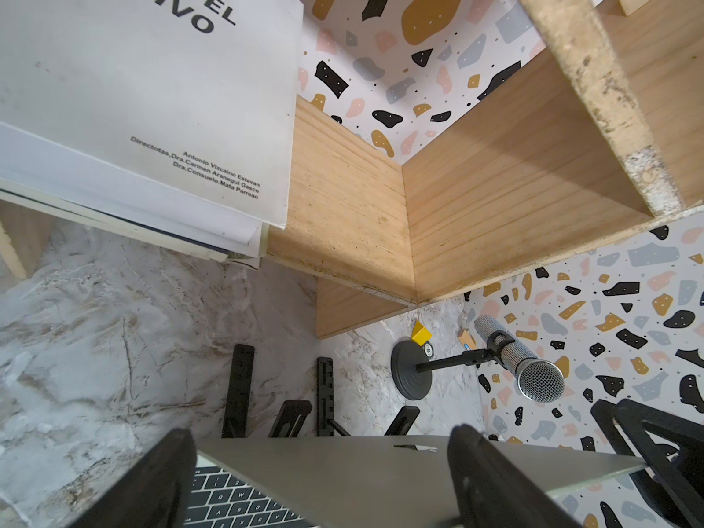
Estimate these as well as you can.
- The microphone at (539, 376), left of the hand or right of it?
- I'm going with right.
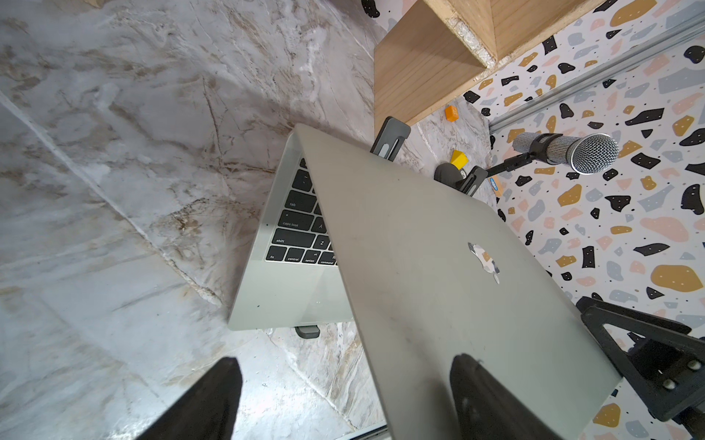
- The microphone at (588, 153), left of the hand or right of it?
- I'm going with right.
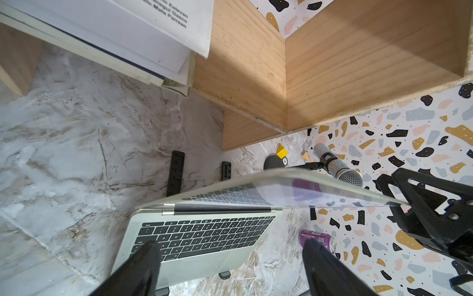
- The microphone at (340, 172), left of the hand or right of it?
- I'm going with right.
